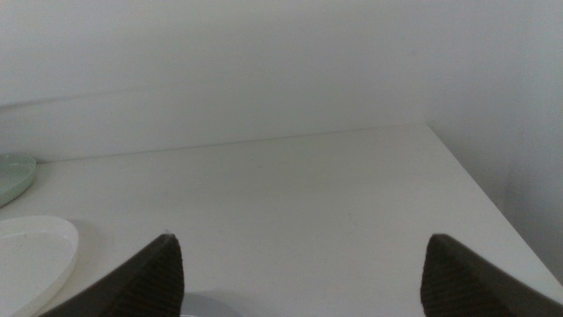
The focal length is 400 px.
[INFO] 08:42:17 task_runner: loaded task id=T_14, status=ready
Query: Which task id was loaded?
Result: The loaded task id was T_14.
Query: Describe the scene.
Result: A mostly empty white surface is bordered by pale walls at the back and on the right. A few round dishes are partly in view on the left and at the bottom edge, one of them greenish. Two dark gripper fingers reach in from the bottom.
Query: Tell me the distance between the camera and the point at (288, 29). Report lengths in centimetres. Tell me briefly.
Result: Around 57.1 centimeters.
Query: Looking at this photo, what's the depth of the point at (190, 97) in centimetres? Answer in a sentence.
Result: The depth is 61.3 centimeters.
Query: What's the distance to the point at (398, 62) from the camera position in centimetres? Tell me briefly.
Result: Around 59.5 centimeters.
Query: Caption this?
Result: Gripper over a pale surface with dishes
Query: How far back from the lens is the white bowl located at (31, 255) in centimetres? Answer in a sentence.
Result: The depth is 43.1 centimeters.
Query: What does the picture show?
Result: It shows two dark gripper fingers above a white surface with some round dishes toward the left.
